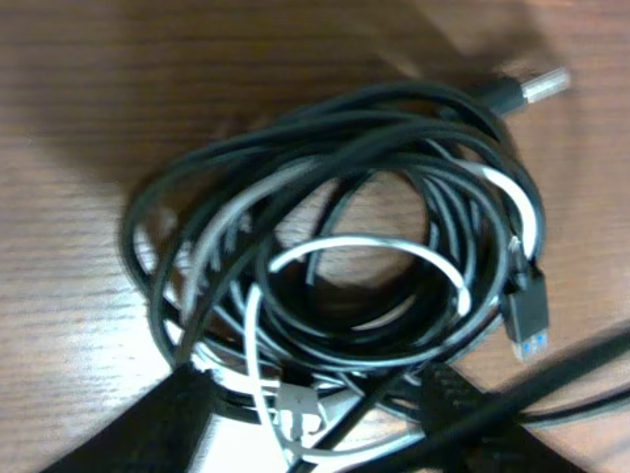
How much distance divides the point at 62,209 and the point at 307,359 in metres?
0.082

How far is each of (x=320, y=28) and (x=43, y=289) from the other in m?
0.108

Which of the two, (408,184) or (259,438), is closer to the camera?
(408,184)

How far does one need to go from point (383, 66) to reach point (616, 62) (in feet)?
0.260

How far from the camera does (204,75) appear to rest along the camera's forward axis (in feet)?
0.367

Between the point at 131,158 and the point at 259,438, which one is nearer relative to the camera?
the point at 131,158

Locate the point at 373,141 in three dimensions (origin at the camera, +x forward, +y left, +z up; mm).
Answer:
(100, -14, 22)

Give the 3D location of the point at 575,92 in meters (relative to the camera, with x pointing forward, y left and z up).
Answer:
(0.136, -0.084, 0.046)

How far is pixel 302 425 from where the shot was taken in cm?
13.0

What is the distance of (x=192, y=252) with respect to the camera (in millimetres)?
116

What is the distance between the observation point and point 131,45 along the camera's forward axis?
0.348 feet

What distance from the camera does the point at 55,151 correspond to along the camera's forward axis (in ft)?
0.365

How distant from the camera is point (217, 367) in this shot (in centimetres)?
13.2

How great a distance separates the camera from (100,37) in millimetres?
104

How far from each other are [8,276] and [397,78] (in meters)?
0.125

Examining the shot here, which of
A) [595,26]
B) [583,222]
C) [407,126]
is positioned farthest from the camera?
[583,222]

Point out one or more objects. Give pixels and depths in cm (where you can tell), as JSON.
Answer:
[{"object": "white cable", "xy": [353, 243]}, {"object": "black strands", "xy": [327, 125]}, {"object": "metal-ended plug", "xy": [536, 87], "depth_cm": 13.3}]

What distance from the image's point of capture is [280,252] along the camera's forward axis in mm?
122
